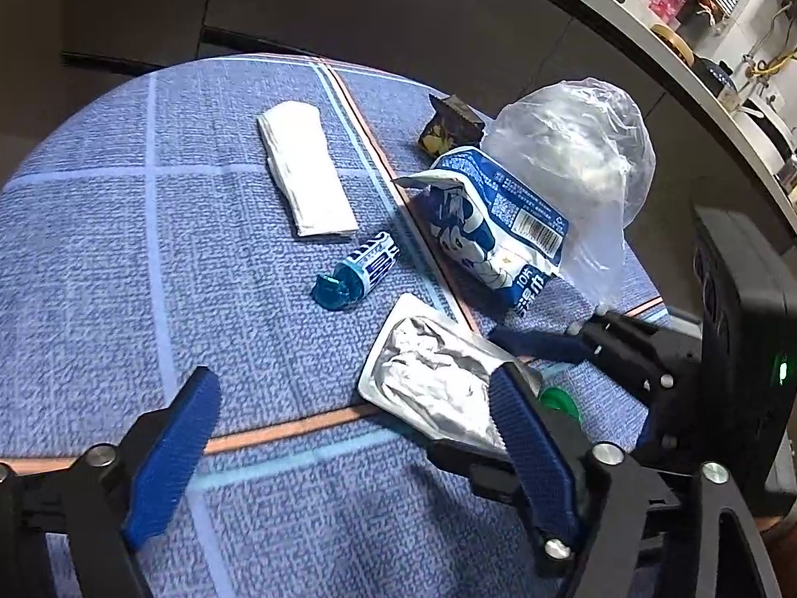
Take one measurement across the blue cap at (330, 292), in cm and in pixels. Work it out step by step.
Actual size ≈ 2.0 cm
Edges: (313, 286), (351, 301)
Size in the image = √((351 − 313)² + (301 − 286)²) = 41 px
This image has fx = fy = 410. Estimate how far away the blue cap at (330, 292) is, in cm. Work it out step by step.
Distance from the camera = focal length × actual size / size in the image = 410 × 2.0 / 41 = 20.0 cm
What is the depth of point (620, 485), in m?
0.061
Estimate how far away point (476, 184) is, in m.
0.226
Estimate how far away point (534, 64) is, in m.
0.737
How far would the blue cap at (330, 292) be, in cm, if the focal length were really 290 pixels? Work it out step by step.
Distance from the camera = focal length × actual size / size in the image = 290 × 2.0 / 41 = 14.1 cm
